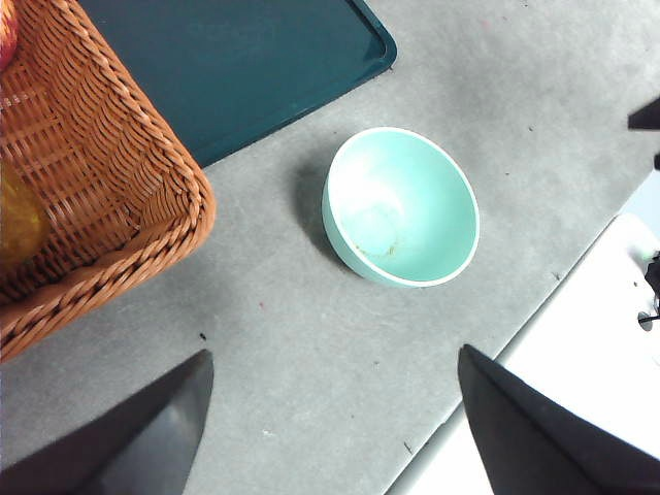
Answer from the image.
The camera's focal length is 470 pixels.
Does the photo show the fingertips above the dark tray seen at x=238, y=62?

no

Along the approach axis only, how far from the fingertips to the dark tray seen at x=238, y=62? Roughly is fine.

12 inches

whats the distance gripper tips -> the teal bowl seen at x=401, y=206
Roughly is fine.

11 inches

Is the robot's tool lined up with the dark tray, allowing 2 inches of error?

no

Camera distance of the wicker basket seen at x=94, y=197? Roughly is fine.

12 inches

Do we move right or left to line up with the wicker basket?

left

